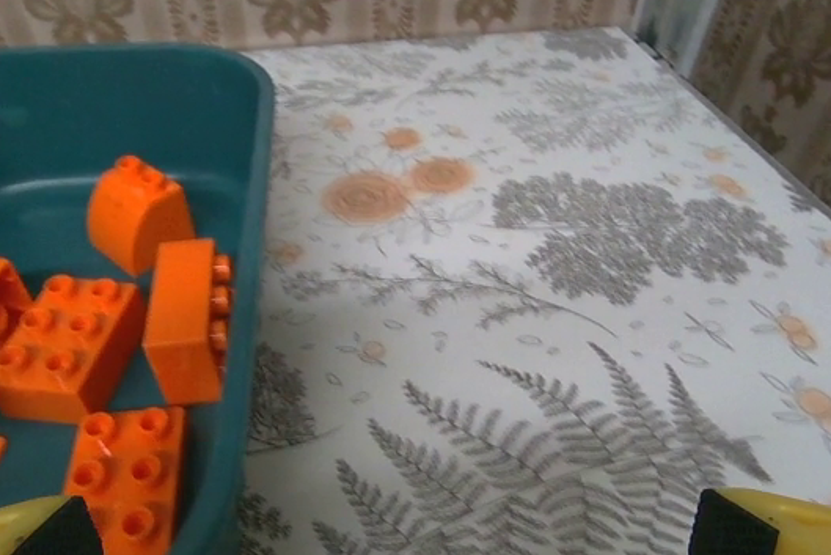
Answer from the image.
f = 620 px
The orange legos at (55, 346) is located 15 centimeters from the end effector's fingertips.
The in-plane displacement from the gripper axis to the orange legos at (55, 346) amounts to 11 centimeters to the left and 3 centimeters down.
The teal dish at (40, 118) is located 26 centimeters from the end effector's fingertips.
